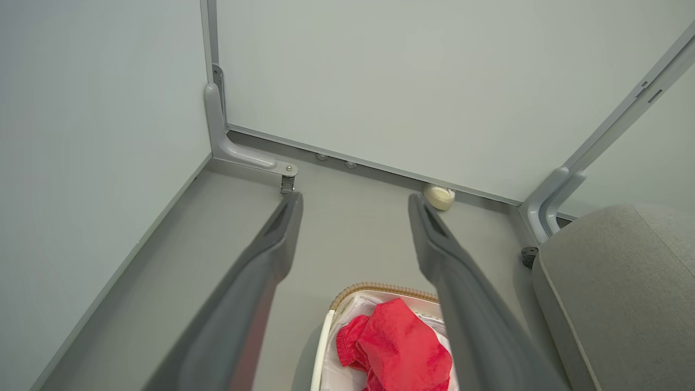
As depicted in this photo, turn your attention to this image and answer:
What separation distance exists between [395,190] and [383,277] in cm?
30.8

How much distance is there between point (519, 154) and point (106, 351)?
0.974 metres

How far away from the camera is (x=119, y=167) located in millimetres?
355

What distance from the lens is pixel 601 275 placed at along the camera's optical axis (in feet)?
1.562

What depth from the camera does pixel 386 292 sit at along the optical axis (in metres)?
0.433

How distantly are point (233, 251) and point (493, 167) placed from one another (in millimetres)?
713

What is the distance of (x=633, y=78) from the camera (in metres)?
0.563

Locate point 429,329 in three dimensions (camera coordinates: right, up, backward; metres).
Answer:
(0.127, -0.223, -0.411)

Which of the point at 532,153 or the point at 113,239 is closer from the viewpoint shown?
the point at 113,239

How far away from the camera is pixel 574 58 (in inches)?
21.64

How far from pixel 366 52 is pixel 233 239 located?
0.504 meters

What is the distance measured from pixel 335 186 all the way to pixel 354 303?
40.9cm

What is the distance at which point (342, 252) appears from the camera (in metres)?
0.629

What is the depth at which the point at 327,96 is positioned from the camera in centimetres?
65.3

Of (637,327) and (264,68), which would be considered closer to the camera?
(637,327)

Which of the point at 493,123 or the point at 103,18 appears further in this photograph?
the point at 493,123

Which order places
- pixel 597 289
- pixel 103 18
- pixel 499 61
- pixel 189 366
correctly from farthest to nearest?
pixel 499 61, pixel 597 289, pixel 103 18, pixel 189 366

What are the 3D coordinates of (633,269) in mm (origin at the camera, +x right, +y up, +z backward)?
(490, -143, -432)

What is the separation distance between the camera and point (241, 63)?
0.615 m

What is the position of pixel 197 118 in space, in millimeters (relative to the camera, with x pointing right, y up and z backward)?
(-303, 137, -531)

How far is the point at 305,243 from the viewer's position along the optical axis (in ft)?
2.039

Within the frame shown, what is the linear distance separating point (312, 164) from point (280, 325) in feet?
1.534

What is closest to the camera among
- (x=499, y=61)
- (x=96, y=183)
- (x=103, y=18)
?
(x=103, y=18)
